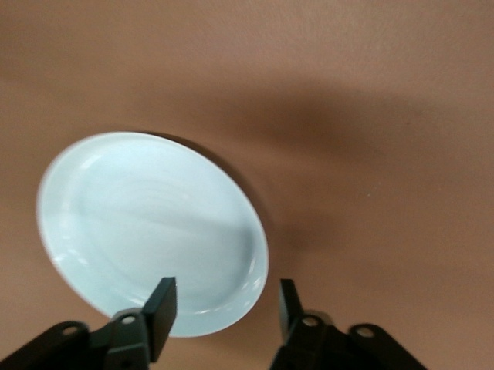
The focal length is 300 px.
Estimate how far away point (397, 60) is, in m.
0.166
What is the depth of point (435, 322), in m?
0.231
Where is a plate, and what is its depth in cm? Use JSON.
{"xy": [136, 210], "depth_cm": 23.9}
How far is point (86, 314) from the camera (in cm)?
30.5
